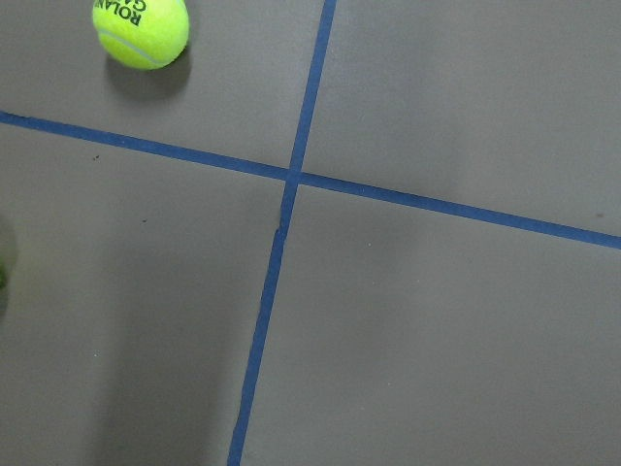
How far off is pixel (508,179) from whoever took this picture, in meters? 0.376
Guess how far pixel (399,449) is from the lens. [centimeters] 35.6
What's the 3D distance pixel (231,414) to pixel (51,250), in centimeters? 19.2
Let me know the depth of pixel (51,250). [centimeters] 35.6
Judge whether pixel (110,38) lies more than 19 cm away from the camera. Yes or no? Yes
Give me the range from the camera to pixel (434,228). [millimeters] 370
